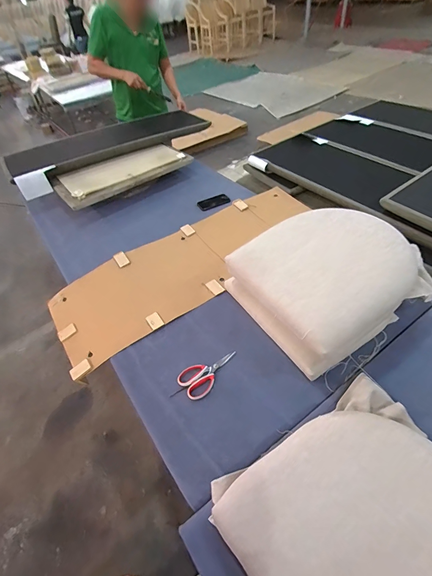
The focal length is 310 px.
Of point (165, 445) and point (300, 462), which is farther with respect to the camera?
point (165, 445)

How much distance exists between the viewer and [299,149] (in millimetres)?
1781

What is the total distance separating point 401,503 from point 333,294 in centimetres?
45.8

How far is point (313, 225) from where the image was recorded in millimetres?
1001

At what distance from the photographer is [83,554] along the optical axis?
1262 mm

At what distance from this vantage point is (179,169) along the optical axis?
5.656ft

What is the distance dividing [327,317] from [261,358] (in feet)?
0.842

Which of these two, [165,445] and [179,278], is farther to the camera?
[179,278]

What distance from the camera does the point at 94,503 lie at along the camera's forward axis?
1408 millimetres

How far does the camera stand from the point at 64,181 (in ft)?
5.389

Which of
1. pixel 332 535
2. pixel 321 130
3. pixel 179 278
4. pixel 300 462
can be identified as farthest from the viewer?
pixel 321 130

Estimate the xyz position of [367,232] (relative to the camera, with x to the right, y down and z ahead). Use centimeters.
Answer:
(45.4, -16.6, 92.8)

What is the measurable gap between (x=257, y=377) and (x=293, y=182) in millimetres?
1077

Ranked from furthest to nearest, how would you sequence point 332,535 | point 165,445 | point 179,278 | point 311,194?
point 311,194 > point 179,278 > point 165,445 > point 332,535

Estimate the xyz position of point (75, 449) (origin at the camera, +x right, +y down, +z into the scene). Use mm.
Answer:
(-719, 827, 1593)

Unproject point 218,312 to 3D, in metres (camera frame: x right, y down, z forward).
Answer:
(0.008, 0.086, 1.084)

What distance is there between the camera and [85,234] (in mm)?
1645

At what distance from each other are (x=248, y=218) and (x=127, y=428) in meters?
1.261

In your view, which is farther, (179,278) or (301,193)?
(301,193)

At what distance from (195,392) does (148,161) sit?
1.352 m

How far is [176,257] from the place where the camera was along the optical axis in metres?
1.337

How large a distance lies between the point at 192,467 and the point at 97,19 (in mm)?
2173

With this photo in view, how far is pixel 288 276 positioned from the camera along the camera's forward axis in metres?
0.893
